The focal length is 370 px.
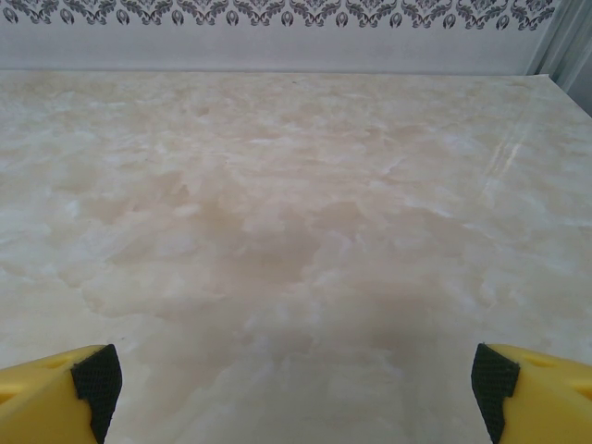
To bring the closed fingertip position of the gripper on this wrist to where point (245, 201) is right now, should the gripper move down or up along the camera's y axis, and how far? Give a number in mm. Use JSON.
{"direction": "up", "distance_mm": 53}

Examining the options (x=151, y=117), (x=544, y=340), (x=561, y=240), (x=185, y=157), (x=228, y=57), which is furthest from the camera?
(x=228, y=57)

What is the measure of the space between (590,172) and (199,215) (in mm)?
308

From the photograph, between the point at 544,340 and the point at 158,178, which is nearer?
the point at 544,340

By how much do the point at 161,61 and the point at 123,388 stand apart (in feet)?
1.21

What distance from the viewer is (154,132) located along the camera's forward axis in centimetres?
31.5

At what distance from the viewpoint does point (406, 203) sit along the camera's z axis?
26.0 centimetres

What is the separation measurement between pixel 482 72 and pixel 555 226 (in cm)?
27.0

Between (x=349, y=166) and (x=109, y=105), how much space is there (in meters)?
0.24

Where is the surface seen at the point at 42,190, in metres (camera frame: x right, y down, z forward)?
(-0.185, -0.026, 0.262)

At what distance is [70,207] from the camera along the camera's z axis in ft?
0.82

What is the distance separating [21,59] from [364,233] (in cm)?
44.5

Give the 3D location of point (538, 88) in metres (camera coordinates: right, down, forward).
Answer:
(0.261, -0.148, 0.387)

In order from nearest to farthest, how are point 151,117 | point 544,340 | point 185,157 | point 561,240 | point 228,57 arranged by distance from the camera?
point 544,340
point 561,240
point 185,157
point 151,117
point 228,57

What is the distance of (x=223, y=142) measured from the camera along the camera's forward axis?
306 mm

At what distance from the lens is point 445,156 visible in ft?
0.98

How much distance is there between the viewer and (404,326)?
0.638 feet

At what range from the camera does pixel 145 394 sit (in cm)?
16.8

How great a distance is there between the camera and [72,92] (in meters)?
0.36

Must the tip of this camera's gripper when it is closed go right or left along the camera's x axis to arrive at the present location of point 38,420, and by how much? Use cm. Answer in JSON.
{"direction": "left", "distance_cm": 4.8}

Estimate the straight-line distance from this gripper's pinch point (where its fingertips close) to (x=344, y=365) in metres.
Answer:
0.10

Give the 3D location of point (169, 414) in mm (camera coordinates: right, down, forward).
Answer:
(-57, 85, 163)

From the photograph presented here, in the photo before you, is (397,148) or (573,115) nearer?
(397,148)

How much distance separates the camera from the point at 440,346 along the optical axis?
0.19 m

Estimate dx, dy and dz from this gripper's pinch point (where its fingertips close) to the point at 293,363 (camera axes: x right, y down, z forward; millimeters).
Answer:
(-2, 33, 87)

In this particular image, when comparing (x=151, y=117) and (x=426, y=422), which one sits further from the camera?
(x=151, y=117)

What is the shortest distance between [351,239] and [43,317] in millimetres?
182
